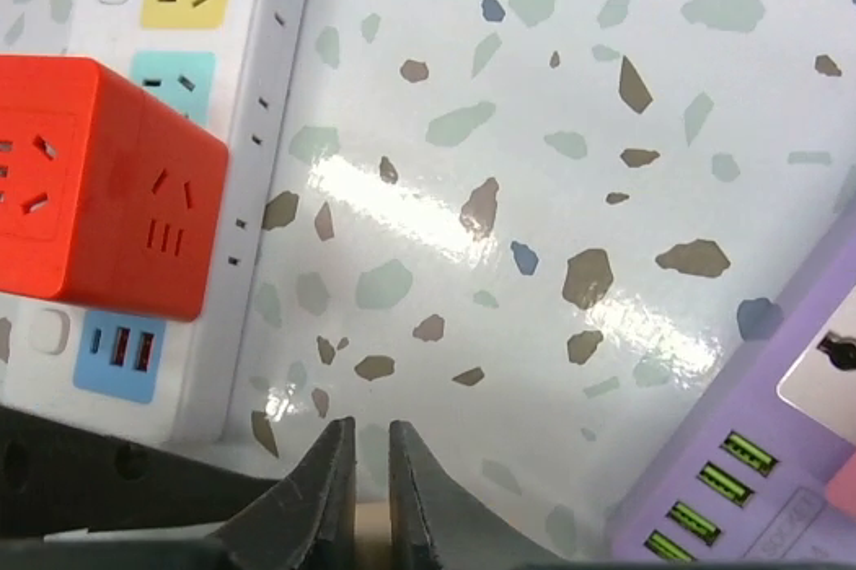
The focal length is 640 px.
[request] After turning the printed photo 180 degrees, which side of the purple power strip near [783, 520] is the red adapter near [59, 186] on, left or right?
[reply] Right.
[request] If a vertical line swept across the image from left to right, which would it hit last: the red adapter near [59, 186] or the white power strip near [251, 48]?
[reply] The white power strip.
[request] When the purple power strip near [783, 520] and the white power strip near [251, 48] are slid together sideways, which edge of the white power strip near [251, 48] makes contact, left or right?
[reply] Right.
